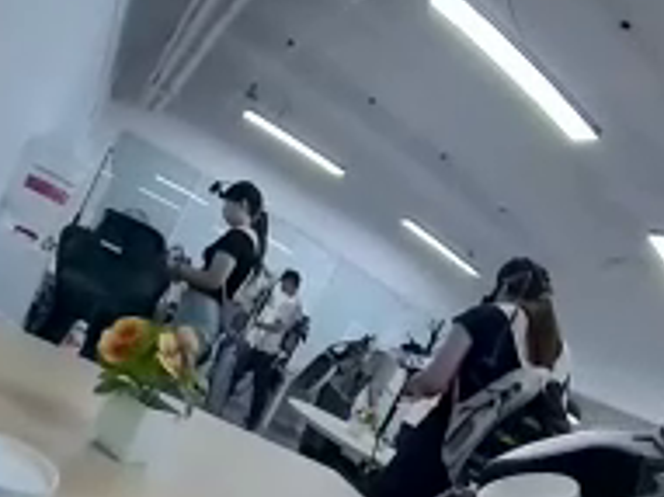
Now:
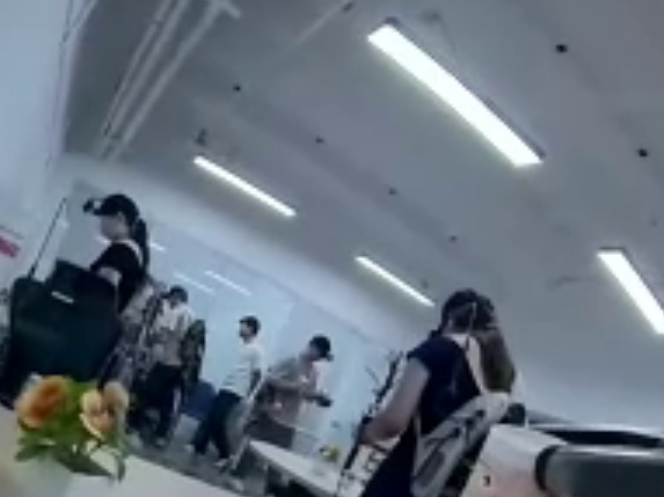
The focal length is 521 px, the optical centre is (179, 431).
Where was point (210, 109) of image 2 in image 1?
[262, 63]
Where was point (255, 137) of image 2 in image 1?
[307, 94]
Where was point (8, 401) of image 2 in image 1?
[57, 344]
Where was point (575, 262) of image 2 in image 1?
[625, 243]
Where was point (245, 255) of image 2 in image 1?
[289, 213]
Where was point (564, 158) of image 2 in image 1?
[621, 137]
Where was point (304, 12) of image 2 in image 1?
out of view
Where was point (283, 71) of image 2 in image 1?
[339, 28]
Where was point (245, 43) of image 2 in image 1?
out of view
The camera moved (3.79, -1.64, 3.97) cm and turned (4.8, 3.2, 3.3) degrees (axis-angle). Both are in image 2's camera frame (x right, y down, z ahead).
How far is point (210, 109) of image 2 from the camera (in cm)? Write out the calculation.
In image 1: (262, 63)
Lens distortion: too large to triangulate
Estimated depth ≈ 487.6 cm
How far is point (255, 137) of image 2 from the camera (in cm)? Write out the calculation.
In image 1: (307, 94)
Lens distortion: too large to triangulate
Estimated depth ≈ 505.6 cm
